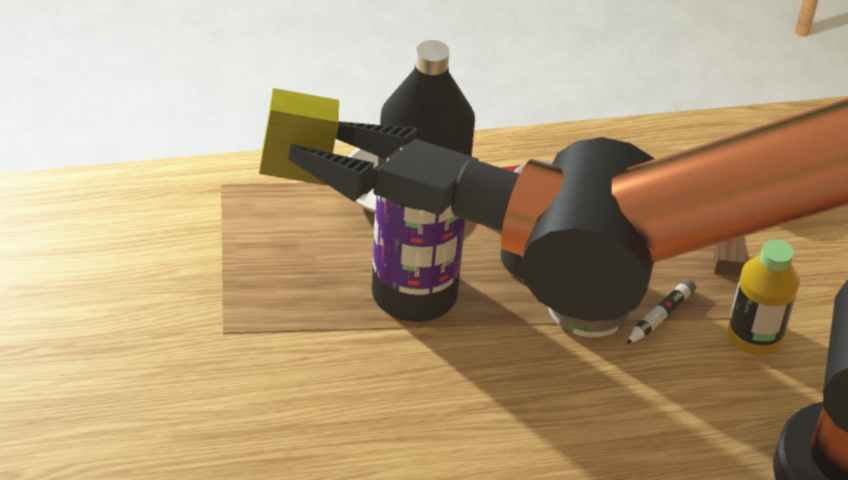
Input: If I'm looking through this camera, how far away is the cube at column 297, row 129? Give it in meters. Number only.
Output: 1.53
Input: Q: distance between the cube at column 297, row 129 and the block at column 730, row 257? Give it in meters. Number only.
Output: 0.54
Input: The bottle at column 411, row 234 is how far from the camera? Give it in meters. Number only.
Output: 1.71
